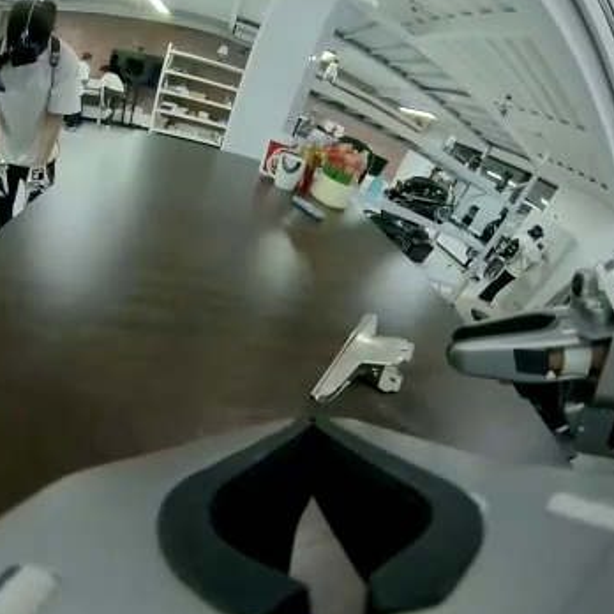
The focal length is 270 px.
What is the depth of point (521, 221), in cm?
397.6
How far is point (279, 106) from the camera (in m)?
0.901
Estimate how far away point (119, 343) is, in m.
0.197
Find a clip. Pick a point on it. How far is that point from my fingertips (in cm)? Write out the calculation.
Where the fingertips would meet: pixel (326, 416), depth ≈ 11.0 cm
Clip: pixel (360, 360), depth ≈ 27.4 cm
Forward = object depth - fingertip depth = 27.4 - 11.0 = 16.4 cm
Right of the fingertips ≈ 4.7 cm
Down from the fingertips ≈ 1.7 cm
Total distance = sqrt(forward^2 + right^2 + down^2) = sqrt(16.4^2 + 4.7^2 + 1.7^2) = 17.1 cm
